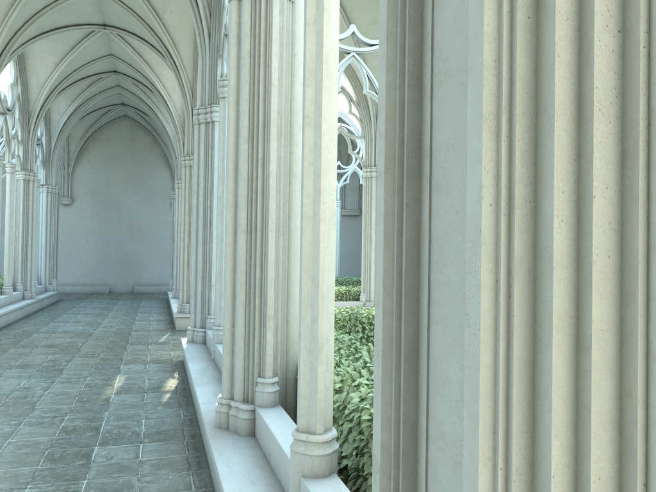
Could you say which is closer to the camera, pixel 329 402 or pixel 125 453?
pixel 329 402

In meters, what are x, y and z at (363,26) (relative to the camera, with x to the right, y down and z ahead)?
(0.84, -5.20, 13.47)

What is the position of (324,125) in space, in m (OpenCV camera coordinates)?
(-0.02, -0.65, 3.04)

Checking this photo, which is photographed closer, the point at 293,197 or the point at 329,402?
the point at 329,402

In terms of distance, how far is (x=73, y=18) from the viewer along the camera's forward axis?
45.9ft

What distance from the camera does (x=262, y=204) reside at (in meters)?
4.44

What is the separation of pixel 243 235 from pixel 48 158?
17964 mm

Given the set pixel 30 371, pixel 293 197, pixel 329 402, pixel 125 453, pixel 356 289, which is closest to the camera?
pixel 329 402

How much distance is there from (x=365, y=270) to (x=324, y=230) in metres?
11.8

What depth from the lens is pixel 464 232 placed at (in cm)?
111

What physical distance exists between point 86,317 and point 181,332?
4.20m

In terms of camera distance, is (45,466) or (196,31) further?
(196,31)

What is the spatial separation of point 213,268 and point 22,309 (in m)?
8.97

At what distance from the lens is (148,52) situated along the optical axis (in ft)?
53.1

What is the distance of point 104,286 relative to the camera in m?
24.7

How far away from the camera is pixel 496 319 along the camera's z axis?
89 cm

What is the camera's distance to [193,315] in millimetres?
8975

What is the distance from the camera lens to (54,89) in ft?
55.4

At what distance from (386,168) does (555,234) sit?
52cm

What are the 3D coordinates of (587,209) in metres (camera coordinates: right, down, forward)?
(0.38, -0.05, 0.84)

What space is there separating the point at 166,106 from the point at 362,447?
16.4 m

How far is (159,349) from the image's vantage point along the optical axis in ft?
34.0

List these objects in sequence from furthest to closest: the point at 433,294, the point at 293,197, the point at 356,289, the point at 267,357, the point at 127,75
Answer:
1. the point at 127,75
2. the point at 356,289
3. the point at 293,197
4. the point at 267,357
5. the point at 433,294
